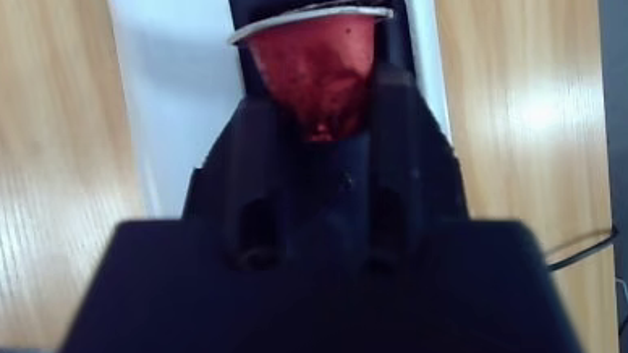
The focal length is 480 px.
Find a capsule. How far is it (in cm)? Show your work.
Location: (321, 70)
Edge pixels: (313, 11), (323, 142)
Size in pixels = sqrt((323 - 313)**2 + (142 - 11)**2) = 131 px
True size ~ 2.8 cm
Depth = focal length * true size / size in pixels = 480 * 2.8 / 131 = 10.3 cm
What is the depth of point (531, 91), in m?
0.43
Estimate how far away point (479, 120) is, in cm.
41.3
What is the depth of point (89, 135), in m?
0.30
